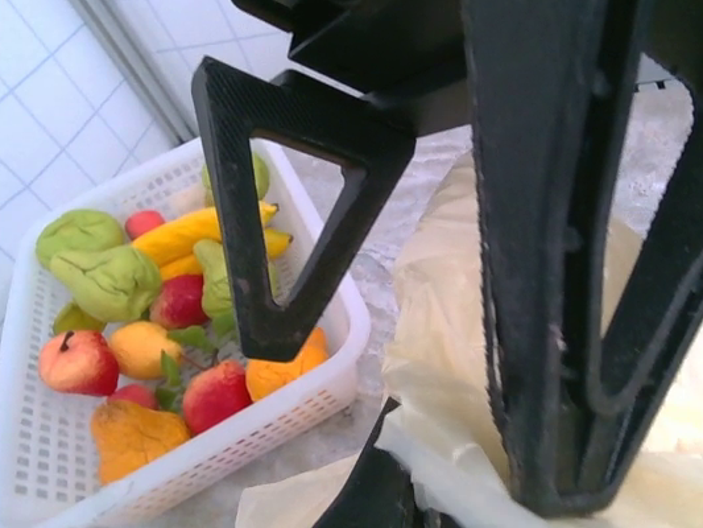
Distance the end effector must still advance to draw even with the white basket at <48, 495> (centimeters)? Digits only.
15.2
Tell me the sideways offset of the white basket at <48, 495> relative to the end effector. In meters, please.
left: 0.245
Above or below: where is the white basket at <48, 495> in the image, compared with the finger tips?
below
